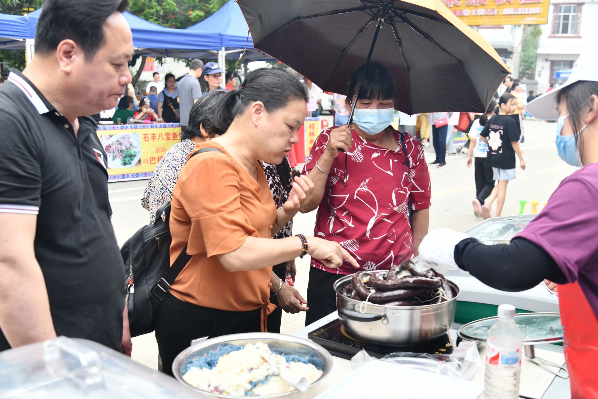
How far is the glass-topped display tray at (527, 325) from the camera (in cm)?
191.2
